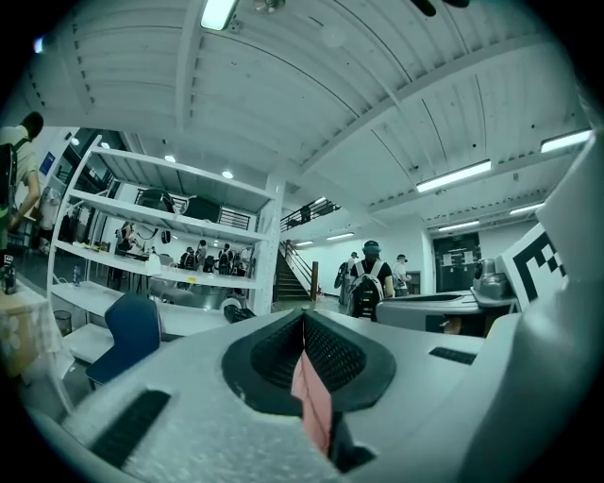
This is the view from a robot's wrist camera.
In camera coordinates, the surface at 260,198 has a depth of 1.38 m.
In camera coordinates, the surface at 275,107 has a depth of 1.25 m.
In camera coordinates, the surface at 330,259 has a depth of 4.54 m.
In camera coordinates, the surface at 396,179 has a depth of 2.17 m.
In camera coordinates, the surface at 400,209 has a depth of 2.81 m.
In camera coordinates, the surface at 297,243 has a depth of 5.83 m.
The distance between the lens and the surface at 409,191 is 2.38 m.
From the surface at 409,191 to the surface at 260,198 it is 2.82 m.
